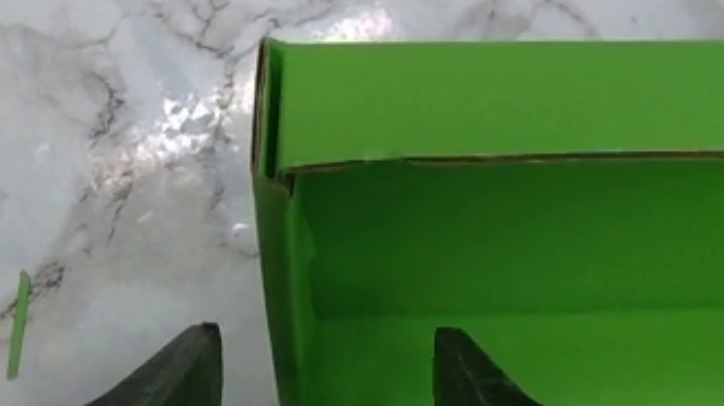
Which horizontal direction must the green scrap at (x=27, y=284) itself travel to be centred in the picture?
Right.
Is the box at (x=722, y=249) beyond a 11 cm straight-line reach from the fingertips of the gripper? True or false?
False.
